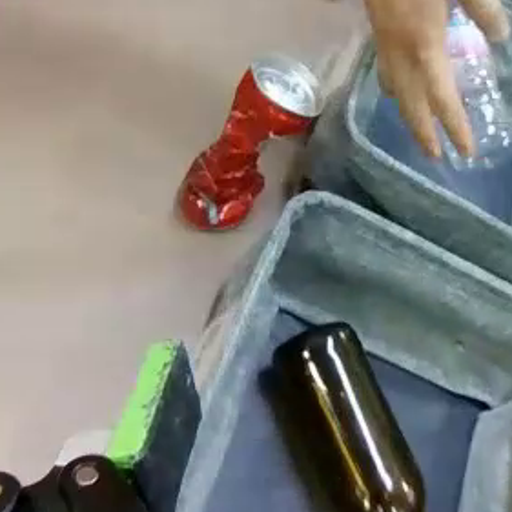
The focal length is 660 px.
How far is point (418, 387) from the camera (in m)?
0.420
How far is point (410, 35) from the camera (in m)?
0.386
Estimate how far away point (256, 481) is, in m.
0.348
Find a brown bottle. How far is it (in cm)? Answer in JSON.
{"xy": [332, 401], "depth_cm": 34.6}
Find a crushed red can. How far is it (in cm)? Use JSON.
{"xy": [279, 93], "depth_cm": 39.1}
